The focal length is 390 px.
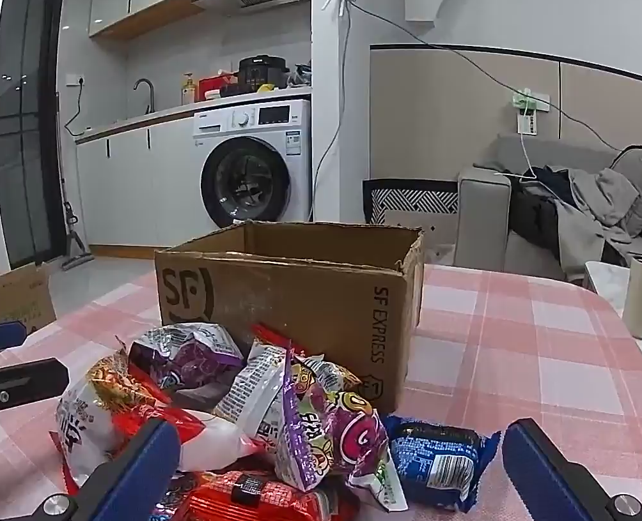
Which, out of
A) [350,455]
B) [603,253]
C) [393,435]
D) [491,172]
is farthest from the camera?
[491,172]

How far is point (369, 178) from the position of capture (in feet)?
8.224

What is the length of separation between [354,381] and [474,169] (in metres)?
1.868

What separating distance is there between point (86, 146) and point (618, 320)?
336.1cm

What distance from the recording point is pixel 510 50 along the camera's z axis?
6.611 feet

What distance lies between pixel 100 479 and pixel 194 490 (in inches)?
4.05

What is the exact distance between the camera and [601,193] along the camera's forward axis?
4.845 ft

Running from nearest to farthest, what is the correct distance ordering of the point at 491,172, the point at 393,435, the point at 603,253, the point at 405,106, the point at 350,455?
the point at 350,455, the point at 393,435, the point at 603,253, the point at 491,172, the point at 405,106

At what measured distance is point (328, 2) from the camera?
5.838 feet

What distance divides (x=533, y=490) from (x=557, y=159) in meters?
2.343

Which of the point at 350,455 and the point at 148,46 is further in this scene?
the point at 148,46

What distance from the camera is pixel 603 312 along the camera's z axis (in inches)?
18.21

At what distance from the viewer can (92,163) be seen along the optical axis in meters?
2.665

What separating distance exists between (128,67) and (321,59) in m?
2.079

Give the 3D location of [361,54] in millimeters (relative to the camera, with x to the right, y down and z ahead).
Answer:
(224, -1250, 2125)

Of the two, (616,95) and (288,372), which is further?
(616,95)

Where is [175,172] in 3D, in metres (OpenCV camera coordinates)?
(-0.925, -0.580, 2.355)

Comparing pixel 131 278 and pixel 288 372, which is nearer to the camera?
pixel 288 372

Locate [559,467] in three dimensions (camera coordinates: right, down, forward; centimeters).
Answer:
(5.6, 4.7, 7.0)

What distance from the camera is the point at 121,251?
276.0 centimetres

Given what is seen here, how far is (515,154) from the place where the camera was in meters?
2.022

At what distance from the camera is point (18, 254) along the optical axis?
2384 mm

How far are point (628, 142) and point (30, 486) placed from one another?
290.1cm
